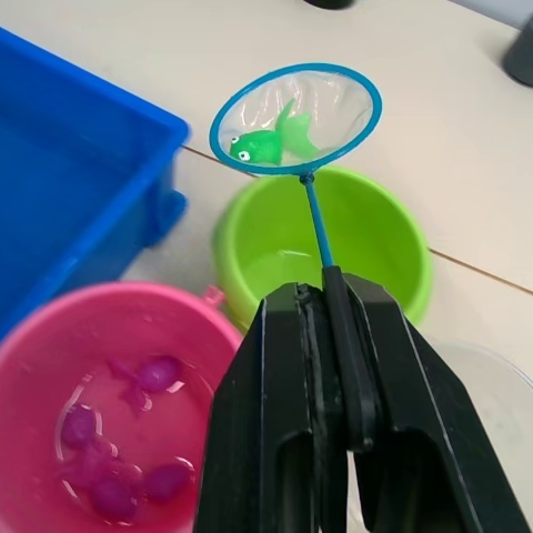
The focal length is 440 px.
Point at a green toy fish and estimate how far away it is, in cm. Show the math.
Pixel: (261, 147)
Edges: (250, 163), (308, 124)
Size in the image = sqrt((308 - 250)**2 + (163 - 124)**2) = 70 px
Real size ~ 3.1 cm
Depth = focal length * real size / size in the image = 440 * 3.1 / 70 = 19.5 cm
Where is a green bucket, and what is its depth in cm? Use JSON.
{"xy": [356, 211], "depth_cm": 27.4}
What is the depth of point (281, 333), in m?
0.069
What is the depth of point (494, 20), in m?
0.537
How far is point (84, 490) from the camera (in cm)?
20.7
